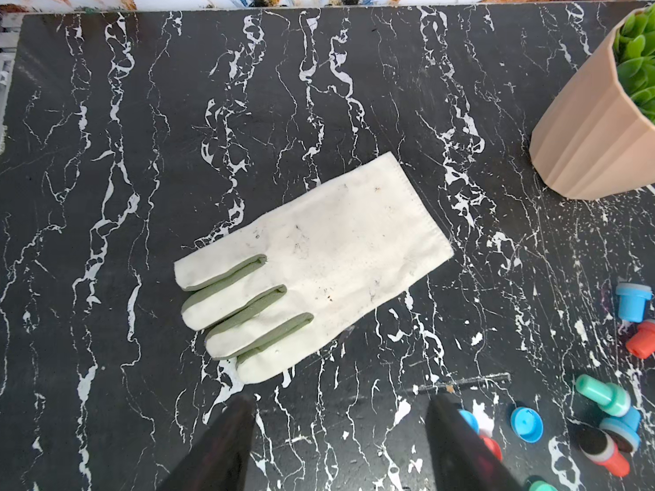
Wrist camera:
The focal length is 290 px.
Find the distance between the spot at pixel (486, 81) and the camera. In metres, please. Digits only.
0.366
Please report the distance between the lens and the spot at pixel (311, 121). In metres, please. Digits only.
0.345
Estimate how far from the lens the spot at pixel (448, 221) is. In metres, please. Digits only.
0.316
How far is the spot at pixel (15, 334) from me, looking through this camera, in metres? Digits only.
0.280
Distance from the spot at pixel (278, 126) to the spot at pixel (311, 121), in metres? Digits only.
0.037
